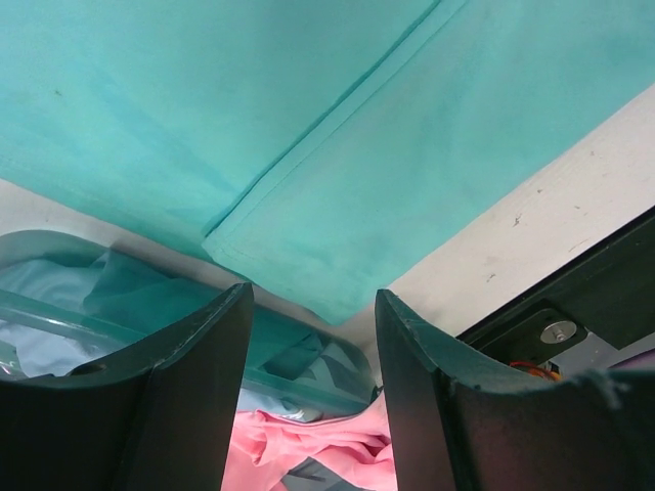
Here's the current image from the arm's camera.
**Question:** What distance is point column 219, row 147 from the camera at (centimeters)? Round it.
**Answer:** It's roughly 22 centimeters from the lens.

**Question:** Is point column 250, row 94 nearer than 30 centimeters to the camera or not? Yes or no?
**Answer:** yes

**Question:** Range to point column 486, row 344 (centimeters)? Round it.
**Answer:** About 35 centimeters from the camera.

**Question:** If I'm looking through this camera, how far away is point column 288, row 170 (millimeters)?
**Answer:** 235 millimeters or so.

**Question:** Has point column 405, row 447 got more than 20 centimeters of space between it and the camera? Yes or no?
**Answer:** no

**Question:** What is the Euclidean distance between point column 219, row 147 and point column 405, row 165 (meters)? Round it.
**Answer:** Roughly 0.11 meters.

